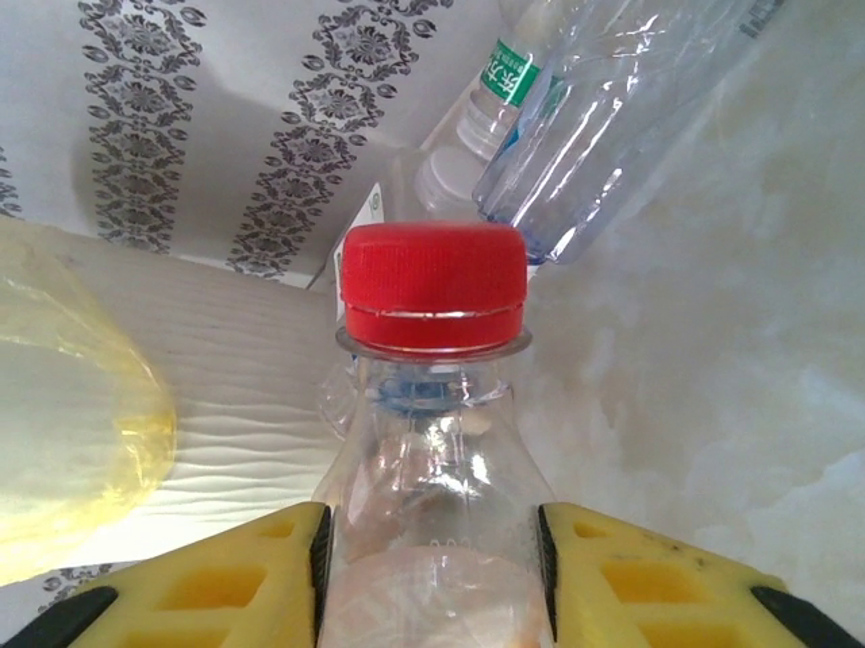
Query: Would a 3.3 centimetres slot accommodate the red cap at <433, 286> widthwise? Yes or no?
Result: yes
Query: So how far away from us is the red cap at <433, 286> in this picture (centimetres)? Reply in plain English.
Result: The depth of the red cap at <433, 286> is 7.1 centimetres.
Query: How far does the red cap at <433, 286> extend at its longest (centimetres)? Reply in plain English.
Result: Along its longest axis, the red cap at <433, 286> measures 2.7 centimetres.
